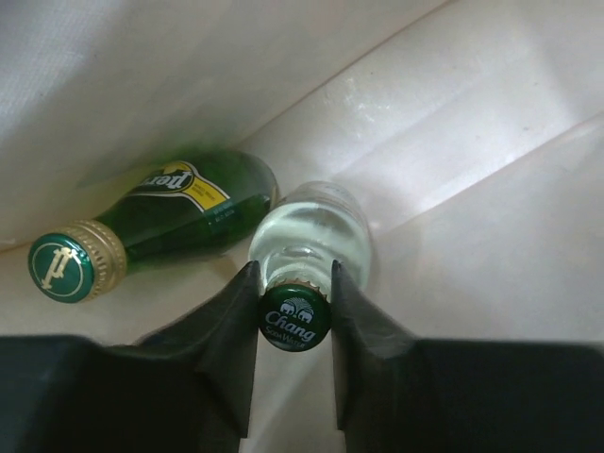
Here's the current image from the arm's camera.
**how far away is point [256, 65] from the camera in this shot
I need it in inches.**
7.4

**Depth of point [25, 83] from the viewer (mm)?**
88

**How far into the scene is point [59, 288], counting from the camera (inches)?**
4.8

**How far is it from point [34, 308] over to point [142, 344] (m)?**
0.101

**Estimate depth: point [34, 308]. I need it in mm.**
140

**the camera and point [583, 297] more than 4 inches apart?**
yes

